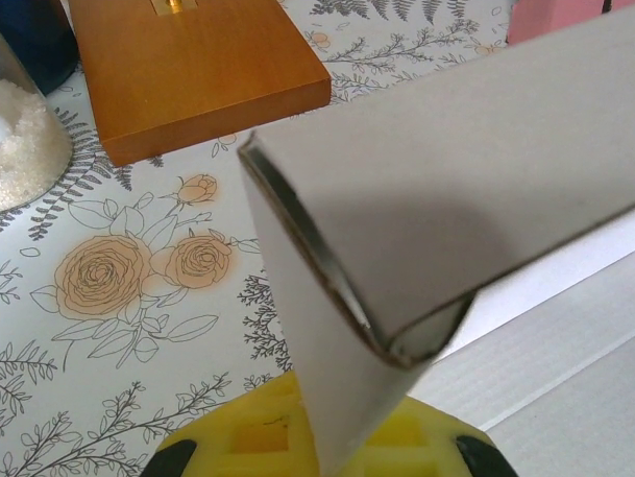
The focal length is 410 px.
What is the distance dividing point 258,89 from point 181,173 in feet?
0.192

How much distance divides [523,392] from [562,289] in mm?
49

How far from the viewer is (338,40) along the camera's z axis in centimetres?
26.3

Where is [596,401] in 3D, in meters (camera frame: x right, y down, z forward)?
(0.104, 0.061, 0.149)

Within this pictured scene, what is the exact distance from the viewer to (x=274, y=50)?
227 millimetres

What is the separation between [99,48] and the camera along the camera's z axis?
22.7 cm

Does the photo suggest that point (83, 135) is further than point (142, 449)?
Yes

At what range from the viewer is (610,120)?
58mm

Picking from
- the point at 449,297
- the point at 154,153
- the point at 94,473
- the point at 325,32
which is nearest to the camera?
the point at 449,297

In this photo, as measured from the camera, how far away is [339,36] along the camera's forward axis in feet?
0.871

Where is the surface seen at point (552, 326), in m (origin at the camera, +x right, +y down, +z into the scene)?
(0.096, 0.036, 0.164)

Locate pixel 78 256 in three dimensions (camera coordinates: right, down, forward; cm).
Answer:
(-10.5, 0.8, 17.8)

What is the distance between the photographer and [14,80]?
0.172 meters

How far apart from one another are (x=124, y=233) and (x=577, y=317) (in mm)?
199

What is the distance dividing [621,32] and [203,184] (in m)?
0.170

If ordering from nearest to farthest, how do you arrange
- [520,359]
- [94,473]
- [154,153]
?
[94,473]
[520,359]
[154,153]

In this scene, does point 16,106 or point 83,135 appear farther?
point 83,135

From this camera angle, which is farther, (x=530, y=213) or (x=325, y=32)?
(x=325, y=32)

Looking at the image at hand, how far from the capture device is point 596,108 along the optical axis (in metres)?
0.059

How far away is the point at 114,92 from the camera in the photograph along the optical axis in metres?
0.208

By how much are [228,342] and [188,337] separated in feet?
0.054

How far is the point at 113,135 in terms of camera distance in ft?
0.632

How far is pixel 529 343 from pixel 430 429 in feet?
0.382
